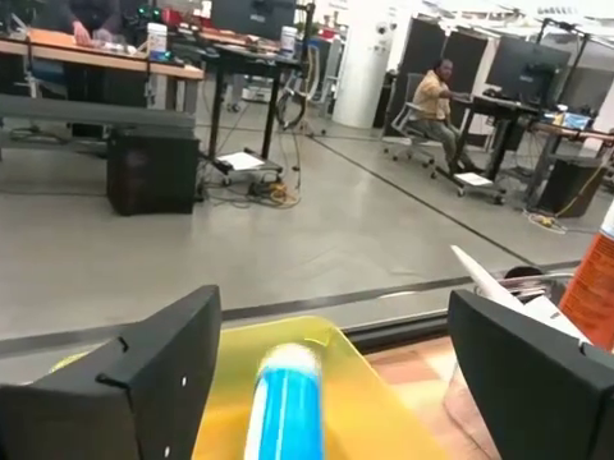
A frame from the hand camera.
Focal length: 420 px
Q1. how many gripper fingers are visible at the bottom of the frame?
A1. There are two gripper fingers.

Q2. What's the camera depth reading for point x=58, y=55? [metres]
A2. Around 2.15 metres.

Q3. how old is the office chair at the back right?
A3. Can't tell the chair's age from a photo.

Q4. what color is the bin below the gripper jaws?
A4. yellow

Q5. Need the farther of point x=58, y=197 and the table seen at x=504, y=105 from the camera.
A5. The table seen at x=504, y=105.

Q6. Estimate the distance between the camera and point x=210, y=139. [metres]
A6. Around 3.32 metres.

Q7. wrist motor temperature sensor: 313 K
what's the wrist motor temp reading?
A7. 313 K

